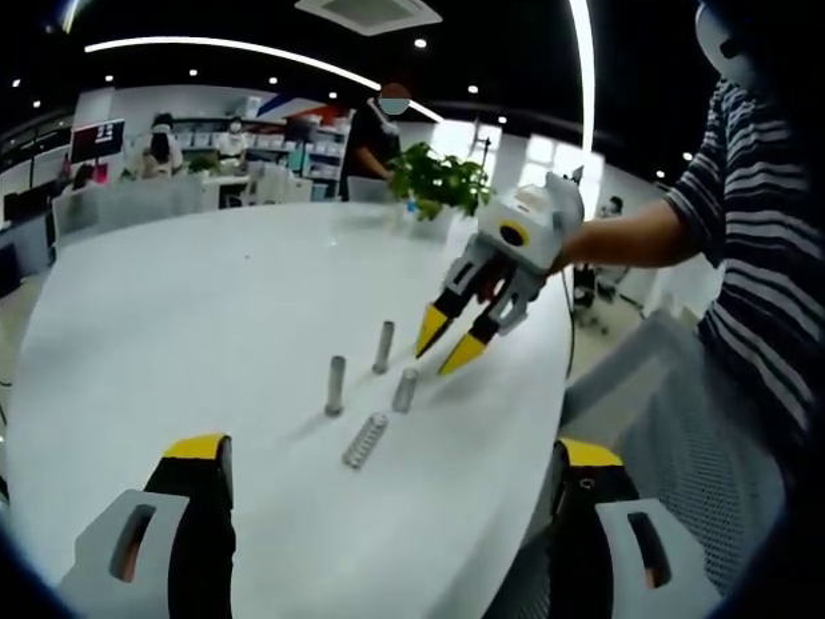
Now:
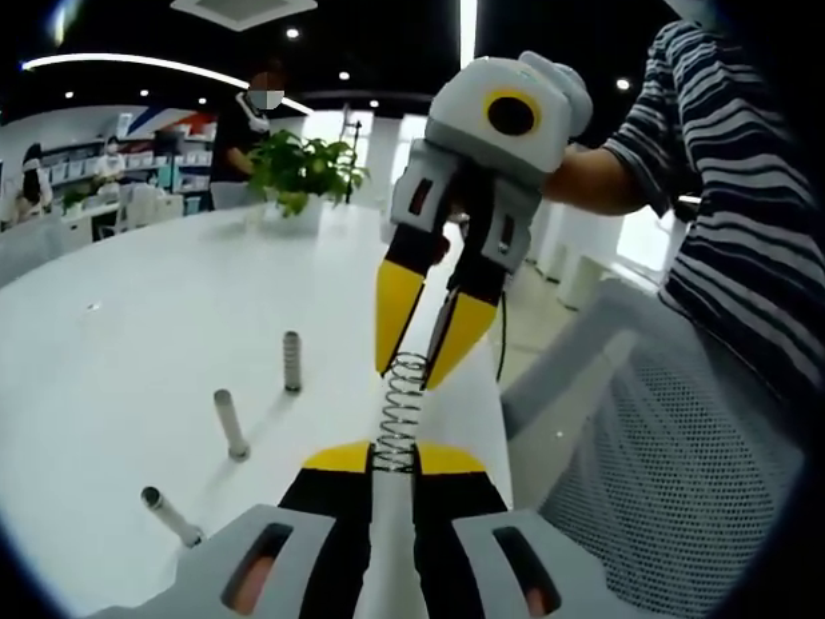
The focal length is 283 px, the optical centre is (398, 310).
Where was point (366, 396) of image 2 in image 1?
hidden
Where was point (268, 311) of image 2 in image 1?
[406, 292]
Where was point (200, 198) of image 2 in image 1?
[328, 185]
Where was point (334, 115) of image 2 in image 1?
[464, 126]
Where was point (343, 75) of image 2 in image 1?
[472, 88]
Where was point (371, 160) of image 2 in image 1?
[498, 174]
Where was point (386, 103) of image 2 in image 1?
[513, 120]
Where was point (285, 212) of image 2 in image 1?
[420, 216]
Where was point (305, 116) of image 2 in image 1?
[434, 123]
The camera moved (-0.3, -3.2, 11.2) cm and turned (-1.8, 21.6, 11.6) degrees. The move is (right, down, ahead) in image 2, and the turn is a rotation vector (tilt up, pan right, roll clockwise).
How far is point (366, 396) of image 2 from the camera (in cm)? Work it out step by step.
Match in image 1: hidden, so can't triangulate
Depth by eye ~ 24.4 cm
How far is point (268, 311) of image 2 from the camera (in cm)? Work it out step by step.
Match in image 1: (406, 292)
Lens distortion: too large to triangulate
Depth by eye ~ 35.1 cm
